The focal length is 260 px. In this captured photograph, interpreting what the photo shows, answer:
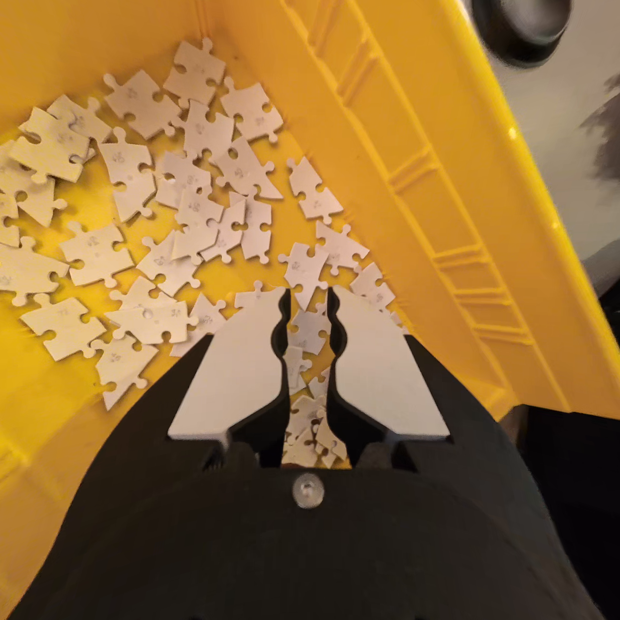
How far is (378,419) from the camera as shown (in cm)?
6.5

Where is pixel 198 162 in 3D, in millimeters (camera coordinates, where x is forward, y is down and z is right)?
(152, -86, -65)

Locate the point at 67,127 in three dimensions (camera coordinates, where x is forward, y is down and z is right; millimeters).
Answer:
(132, -93, -123)

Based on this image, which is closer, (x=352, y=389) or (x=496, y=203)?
(x=352, y=389)

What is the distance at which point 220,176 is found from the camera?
0.508 feet

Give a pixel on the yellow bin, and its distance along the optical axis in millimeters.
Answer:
(396,140), 114 millimeters

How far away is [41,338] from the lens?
0.451 feet

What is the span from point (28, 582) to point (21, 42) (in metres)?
0.199

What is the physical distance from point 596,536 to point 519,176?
316 mm

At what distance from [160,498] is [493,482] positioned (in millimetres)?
66

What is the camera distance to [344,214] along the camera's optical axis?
0.174 m

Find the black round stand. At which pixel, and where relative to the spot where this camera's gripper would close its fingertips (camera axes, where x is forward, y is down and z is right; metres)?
[523, 30], offset (0.047, -0.193, 0.155)

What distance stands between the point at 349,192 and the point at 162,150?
0.357 feet

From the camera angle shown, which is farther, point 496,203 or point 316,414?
point 316,414

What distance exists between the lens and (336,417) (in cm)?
7.2

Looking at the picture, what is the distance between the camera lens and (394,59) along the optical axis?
0.095 m

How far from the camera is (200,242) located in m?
0.150

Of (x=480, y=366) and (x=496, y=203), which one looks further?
(x=480, y=366)

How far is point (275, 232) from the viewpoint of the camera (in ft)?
0.538
